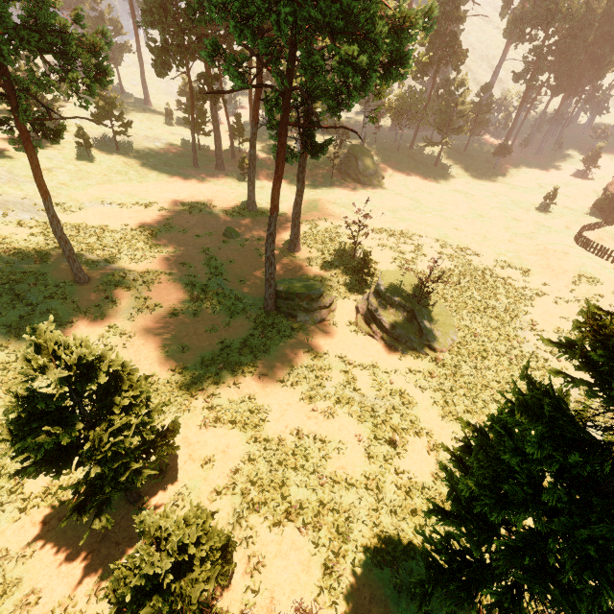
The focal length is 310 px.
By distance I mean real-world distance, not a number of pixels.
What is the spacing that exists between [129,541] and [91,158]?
42.7 m

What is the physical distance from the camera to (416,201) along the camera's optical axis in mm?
45719

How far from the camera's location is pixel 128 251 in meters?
26.5

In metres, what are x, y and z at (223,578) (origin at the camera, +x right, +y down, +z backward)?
(-2.19, 7.07, -8.01)

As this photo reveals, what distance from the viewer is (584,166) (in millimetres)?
63000

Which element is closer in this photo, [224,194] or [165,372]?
[165,372]

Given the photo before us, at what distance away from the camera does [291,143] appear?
198ft

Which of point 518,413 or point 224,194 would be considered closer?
point 518,413

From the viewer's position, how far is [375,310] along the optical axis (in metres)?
22.8

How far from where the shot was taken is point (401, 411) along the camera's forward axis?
1795 centimetres

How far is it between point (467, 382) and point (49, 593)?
73.7ft

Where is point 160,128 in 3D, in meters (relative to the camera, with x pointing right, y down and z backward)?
(-27.60, -33.75, -57.91)

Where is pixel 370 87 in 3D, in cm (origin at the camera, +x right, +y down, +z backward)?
(271, -930, -1302)

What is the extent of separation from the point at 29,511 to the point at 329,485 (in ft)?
40.1

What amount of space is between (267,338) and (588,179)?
73721 millimetres

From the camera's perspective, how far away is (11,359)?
17.0 m

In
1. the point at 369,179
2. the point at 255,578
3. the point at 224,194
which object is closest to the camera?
the point at 255,578

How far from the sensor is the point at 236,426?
624 inches

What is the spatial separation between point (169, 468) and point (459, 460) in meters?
12.0

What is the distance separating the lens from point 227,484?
1322cm

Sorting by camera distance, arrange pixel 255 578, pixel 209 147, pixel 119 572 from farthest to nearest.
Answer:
1. pixel 209 147
2. pixel 255 578
3. pixel 119 572

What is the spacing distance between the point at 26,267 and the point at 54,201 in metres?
11.5
